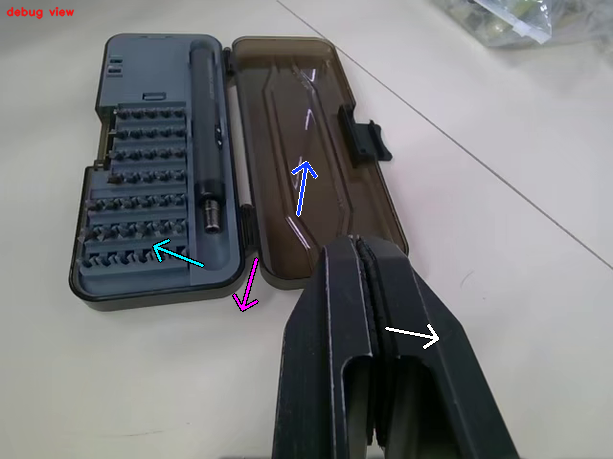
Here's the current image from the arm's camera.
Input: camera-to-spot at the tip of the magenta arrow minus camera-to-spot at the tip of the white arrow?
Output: 0.127 m
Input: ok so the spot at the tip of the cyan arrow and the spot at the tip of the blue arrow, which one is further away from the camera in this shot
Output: the spot at the tip of the blue arrow
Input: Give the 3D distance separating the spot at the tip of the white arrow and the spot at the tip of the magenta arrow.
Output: 0.138 m
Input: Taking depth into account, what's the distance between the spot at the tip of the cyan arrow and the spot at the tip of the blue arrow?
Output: 0.108 m
